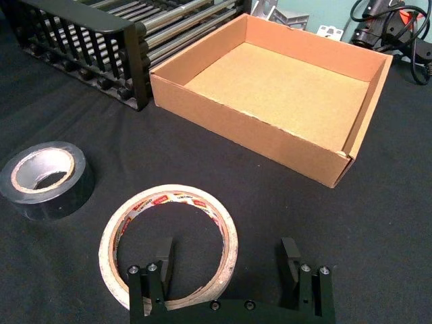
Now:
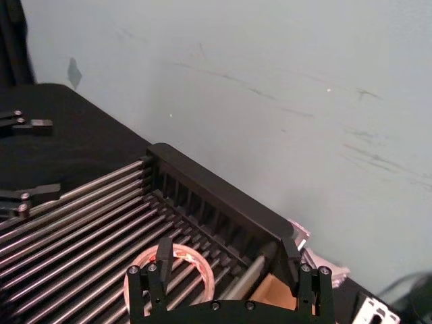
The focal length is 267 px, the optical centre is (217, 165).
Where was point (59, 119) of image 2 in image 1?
out of view
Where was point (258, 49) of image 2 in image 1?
out of view
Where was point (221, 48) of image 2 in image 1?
out of view
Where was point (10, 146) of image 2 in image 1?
out of view
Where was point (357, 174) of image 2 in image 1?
out of view
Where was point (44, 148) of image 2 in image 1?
out of view
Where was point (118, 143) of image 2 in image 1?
out of view
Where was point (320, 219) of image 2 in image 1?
out of view
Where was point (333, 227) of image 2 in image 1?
out of view
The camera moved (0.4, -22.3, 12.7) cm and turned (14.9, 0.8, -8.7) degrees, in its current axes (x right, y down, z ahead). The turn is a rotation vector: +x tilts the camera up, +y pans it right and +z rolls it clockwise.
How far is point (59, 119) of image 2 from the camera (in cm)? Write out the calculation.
In image 1: out of view, so can't triangulate
Estimated depth ≈ 55.5 cm
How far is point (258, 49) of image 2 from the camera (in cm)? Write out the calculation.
In image 1: out of view, so can't triangulate
Estimated depth ≈ 33.3 cm
